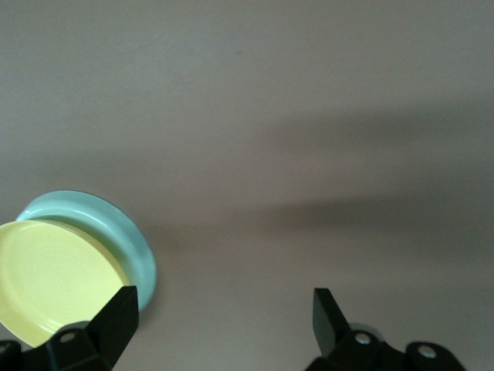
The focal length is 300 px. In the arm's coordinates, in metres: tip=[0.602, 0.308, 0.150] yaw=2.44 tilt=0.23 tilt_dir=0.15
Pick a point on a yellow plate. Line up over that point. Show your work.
Yellow plate: pixel (60, 276)
Spot straight below the gripper: (258, 204)
Offset right in the picture ~ -0.228 m
Offset up in the picture ~ -0.090 m
Picture right, in the arm's axes = (cos(yaw), sin(yaw)) = (cos(2.44), sin(2.44)) = (-0.764, 0.645)
Picture up, in the arm's axes = (-sin(yaw), cos(yaw)) = (-0.645, -0.764)
Move = offset right * picture right + offset up * picture up = -0.228 * (-0.764, 0.645) + (-0.090) * (-0.645, -0.764) = (0.232, -0.078) m
Goal = tip + move = (0.602, 0.308) + (0.232, -0.078) = (0.834, 0.230) m
Length of the move = sqrt(0.232**2 + (-0.078)**2) = 0.245 m
Lined up to begin with (within 0.02 m)? 0.245 >= 0.02, so no
